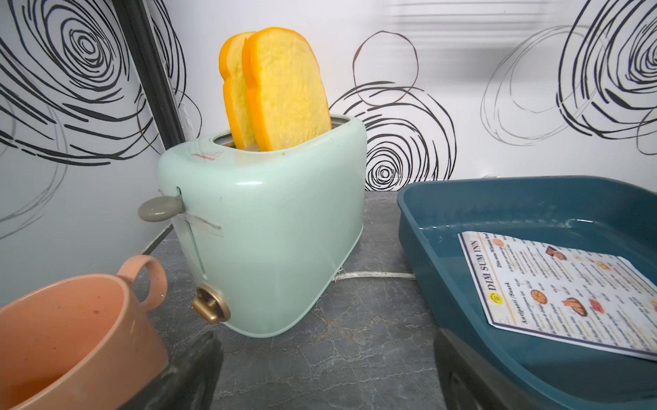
Scanning the image right to left, which of the mint-green plastic toaster or the orange ceramic mug would the arm reach last?
a) the mint-green plastic toaster
b) the orange ceramic mug
Answer: b
For the mint-green plastic toaster to have a larger x coordinate than the orange ceramic mug, which way must the x-axis increase across the image: left or right?
a) left
b) right
Answer: b
